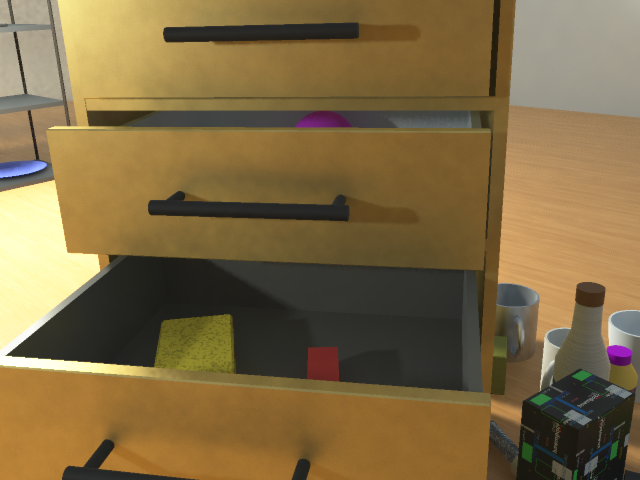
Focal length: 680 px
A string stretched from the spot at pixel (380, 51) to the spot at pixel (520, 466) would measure 44.7 centimeters.
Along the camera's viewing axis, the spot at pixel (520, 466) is 69.1 centimeters out.
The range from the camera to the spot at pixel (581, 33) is 292.4 centimeters.
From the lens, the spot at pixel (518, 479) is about 69.8 centimeters away.
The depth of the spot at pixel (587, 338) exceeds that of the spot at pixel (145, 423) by 34.6 centimeters.
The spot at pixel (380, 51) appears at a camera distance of 50.1 centimeters.
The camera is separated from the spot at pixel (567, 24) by 295.5 centimeters.
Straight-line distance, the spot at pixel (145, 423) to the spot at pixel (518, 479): 44.9 centimeters.
